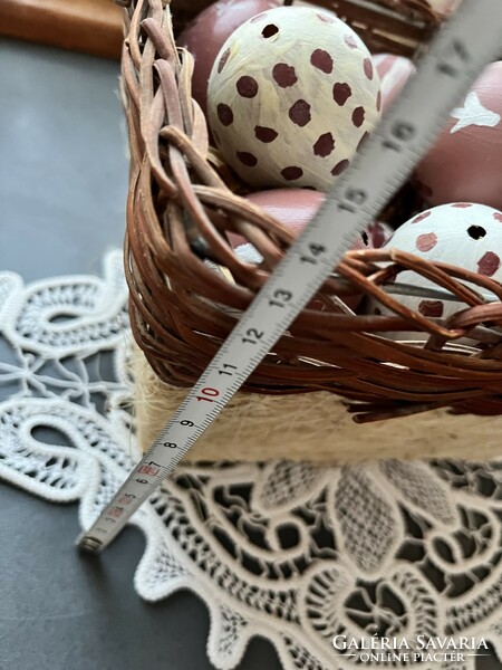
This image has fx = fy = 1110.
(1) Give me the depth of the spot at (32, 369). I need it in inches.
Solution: 12.9 inches
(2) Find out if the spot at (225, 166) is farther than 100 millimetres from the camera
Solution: yes
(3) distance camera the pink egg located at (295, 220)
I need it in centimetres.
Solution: 27.7 centimetres
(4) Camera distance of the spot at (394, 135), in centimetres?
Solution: 20.7 centimetres
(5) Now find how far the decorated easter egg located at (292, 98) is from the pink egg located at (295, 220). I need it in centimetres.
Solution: 3.6 centimetres
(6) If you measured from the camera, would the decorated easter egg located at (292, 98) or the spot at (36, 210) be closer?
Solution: the decorated easter egg located at (292, 98)
